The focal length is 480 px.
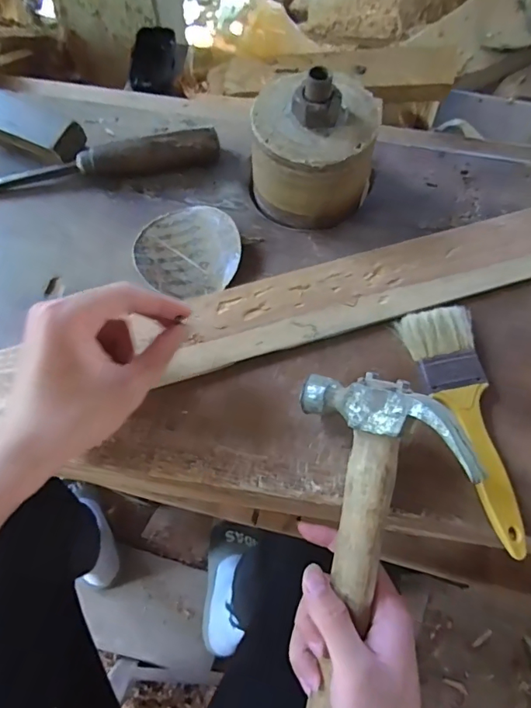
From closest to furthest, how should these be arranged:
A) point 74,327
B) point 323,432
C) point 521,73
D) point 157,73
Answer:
point 74,327 < point 323,432 < point 157,73 < point 521,73

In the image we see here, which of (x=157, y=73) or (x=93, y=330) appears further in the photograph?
(x=157, y=73)

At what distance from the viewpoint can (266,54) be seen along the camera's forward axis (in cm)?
60.0

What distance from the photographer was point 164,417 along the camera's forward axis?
14.00 inches

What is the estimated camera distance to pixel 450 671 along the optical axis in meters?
0.919

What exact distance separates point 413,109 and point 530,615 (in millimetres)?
949

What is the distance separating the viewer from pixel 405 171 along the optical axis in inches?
17.58

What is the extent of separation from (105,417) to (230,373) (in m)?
0.103

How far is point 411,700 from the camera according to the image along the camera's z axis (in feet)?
0.959

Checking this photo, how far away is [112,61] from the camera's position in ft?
2.351

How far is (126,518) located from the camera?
1.025 meters

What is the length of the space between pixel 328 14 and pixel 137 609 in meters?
2.150

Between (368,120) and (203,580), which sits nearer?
(368,120)

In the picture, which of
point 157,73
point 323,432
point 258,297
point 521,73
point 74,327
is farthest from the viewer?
point 521,73

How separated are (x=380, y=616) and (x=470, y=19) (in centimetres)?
161.9

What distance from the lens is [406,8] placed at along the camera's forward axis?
1711 millimetres

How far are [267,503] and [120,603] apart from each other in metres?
0.690

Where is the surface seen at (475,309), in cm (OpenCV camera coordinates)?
(16.9, -3.6, 38.9)

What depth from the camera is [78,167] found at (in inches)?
17.04

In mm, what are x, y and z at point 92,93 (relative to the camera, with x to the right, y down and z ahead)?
(-181, -272, 504)

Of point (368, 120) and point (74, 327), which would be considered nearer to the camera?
point (74, 327)

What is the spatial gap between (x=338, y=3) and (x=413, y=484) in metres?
2.197

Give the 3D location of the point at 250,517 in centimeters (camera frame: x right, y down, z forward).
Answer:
(-1.3, 14.3, 42.3)
